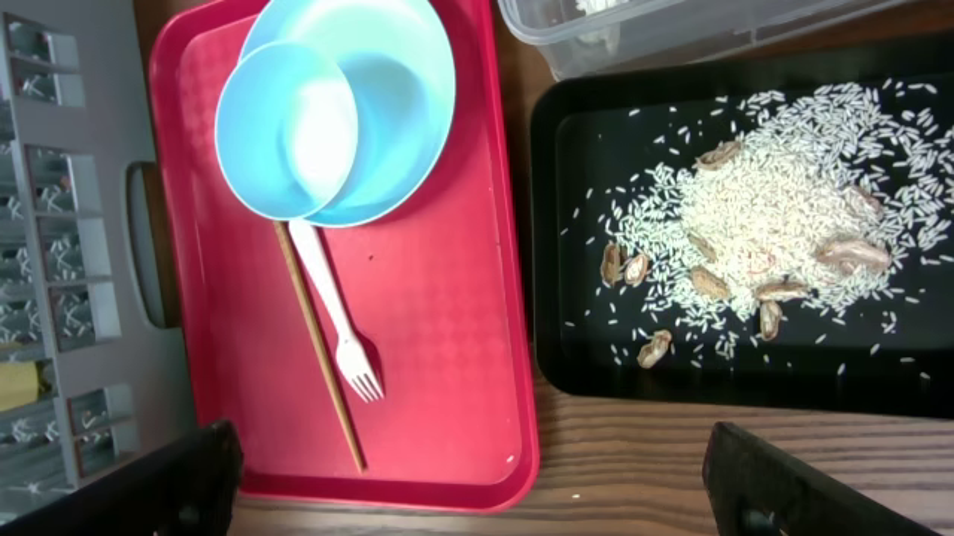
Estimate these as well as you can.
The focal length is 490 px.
Give the up/down error between the gripper's forward axis and the shallow black tray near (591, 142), measured in the wrist camera view.
=> 1.5 cm up.
gripper to the shallow black tray: go left or go right?
=> Right.
How far is the shallow black tray from where the picture was taken?
=> 31.2 cm.
